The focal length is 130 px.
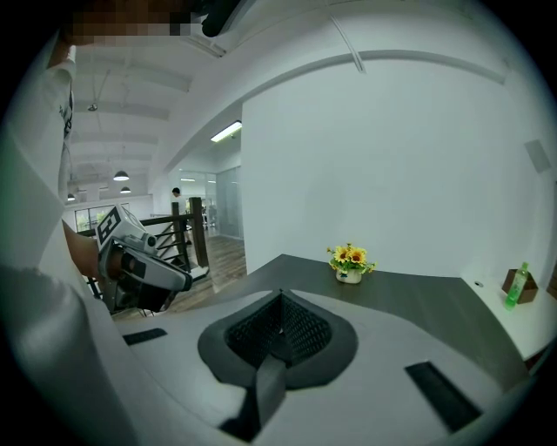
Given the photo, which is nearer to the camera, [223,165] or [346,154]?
[346,154]

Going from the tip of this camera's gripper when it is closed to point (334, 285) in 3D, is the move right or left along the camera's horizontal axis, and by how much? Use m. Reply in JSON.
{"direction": "right", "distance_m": 0.251}

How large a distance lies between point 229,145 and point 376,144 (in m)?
4.039

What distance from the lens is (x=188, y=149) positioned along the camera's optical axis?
1.732 metres

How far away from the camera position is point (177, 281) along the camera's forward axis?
0.129 m

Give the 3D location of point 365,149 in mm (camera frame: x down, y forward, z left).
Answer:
(-383, 560, -436)

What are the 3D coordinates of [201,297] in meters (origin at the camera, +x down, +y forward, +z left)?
(0.930, 1.386, 1.005)

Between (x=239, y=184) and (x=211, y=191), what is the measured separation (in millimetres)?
1321

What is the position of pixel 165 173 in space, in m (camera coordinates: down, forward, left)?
(-1.320, 2.709, 3.058)

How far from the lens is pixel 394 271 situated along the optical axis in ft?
1.850

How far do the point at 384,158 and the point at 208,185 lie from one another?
462.4 cm

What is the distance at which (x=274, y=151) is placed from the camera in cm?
84.6

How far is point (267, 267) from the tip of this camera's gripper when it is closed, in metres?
0.657

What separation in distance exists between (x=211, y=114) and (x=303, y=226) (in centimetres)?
159.3

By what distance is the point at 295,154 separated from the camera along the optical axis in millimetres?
773

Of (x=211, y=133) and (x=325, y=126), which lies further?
(x=211, y=133)

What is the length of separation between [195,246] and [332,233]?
1.986 meters

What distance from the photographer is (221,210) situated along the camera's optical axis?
407.9 centimetres

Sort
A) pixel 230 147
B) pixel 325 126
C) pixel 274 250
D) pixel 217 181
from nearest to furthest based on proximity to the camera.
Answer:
pixel 325 126 → pixel 274 250 → pixel 230 147 → pixel 217 181

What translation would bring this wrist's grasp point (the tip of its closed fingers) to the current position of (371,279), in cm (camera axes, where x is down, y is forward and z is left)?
(22.3, 44.6, -45.2)

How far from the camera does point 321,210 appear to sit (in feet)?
2.455

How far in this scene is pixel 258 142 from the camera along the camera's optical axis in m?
0.908

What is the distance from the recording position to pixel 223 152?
12.022 feet

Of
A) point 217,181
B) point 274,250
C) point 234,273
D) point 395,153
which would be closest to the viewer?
point 395,153

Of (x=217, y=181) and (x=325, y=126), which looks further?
(x=217, y=181)

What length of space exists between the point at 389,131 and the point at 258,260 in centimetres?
122.4

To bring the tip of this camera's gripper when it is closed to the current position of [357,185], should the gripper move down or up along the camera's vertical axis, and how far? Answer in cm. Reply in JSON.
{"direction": "up", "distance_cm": 25.4}
